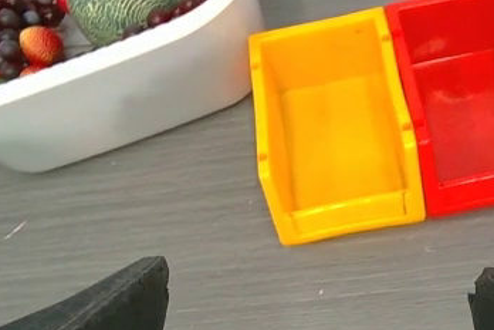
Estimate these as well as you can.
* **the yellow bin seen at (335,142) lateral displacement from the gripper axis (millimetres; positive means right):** +9
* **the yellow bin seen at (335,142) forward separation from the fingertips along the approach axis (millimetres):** 292
